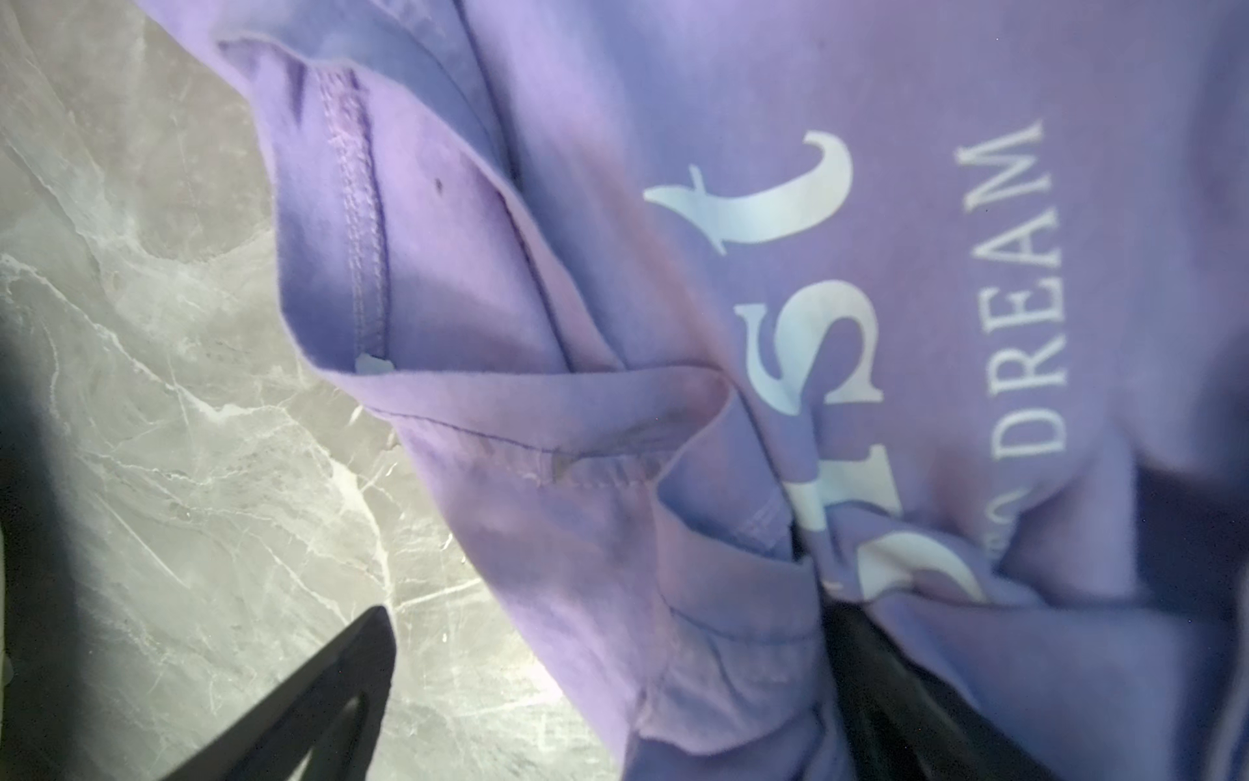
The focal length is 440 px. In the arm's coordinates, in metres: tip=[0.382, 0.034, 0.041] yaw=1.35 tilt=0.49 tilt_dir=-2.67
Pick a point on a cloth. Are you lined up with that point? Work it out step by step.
Cloth: at (726, 274)
Spot straight below the gripper: (611, 616)
Error right in the picture ≈ 0.022 m
Error up in the picture ≈ 0.070 m
Picture right, in the arm's axes = (cos(yaw), sin(yaw)) = (cos(1.35), sin(1.35)) = (0.219, 0.976)
Picture up, in the arm's axes = (-sin(yaw), cos(yaw)) = (-0.976, 0.219)
Move = error right × picture right + error up × picture up = 0.022 × (0.219, 0.976) + 0.070 × (-0.976, 0.219) = (-0.064, 0.037) m
New position = tip + move = (0.382, 0.034) + (-0.064, 0.037) = (0.318, 0.071) m
Distance to move = √((-0.064)² + 0.037²) = 0.074 m
Lined up (within 0.02 m)? 0.074 ≥ 0.02, so no
